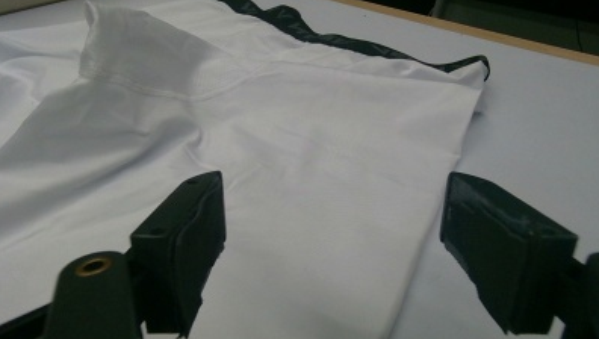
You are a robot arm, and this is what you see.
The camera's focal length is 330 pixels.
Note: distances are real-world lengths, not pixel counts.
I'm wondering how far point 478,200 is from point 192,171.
6.1 inches
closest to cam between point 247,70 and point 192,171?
point 192,171
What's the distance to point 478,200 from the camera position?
3.1 inches
